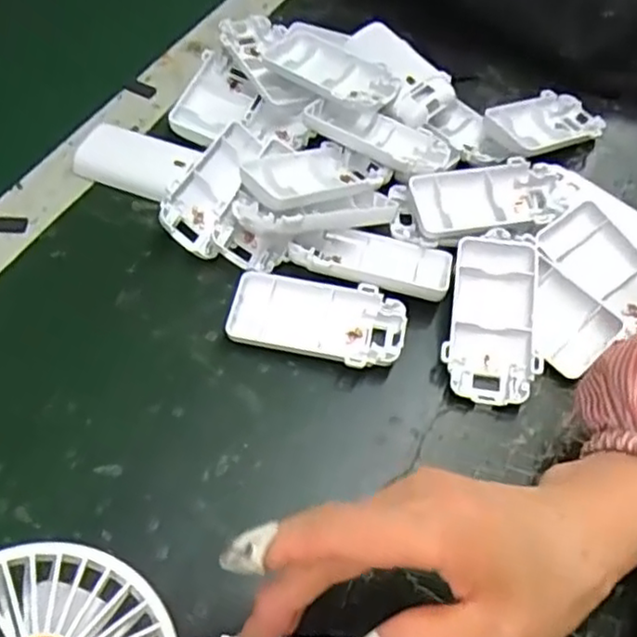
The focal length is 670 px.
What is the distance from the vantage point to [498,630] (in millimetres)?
219

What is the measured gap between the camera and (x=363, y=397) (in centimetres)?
36.1

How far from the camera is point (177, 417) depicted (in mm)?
345

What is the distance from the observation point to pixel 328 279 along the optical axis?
38.3 cm

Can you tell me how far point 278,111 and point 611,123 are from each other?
0.836 ft

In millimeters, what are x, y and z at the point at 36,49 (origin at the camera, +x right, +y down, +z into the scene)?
(-554, -529, 1326)

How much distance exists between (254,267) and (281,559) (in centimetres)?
20.7

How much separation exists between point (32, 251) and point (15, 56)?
1.143 meters

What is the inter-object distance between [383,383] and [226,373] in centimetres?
8.5

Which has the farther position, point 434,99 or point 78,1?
point 78,1

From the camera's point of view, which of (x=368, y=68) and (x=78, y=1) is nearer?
(x=368, y=68)

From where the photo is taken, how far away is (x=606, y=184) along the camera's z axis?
1.511ft

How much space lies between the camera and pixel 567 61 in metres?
0.516

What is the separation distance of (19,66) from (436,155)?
1.205 metres

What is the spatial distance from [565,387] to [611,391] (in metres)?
0.086

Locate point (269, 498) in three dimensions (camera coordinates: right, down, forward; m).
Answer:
(-0.024, 0.087, 0.325)

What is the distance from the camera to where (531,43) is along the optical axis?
20.71 inches

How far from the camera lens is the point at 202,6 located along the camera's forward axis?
1257mm

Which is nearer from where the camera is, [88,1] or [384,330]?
[384,330]

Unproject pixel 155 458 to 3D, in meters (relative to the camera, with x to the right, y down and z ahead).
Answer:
(-0.081, 0.069, 0.334)

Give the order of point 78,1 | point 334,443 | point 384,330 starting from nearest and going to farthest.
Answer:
point 334,443 → point 384,330 → point 78,1

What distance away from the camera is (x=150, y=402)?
0.348 m

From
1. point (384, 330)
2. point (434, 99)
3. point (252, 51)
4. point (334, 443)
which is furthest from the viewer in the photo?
point (252, 51)
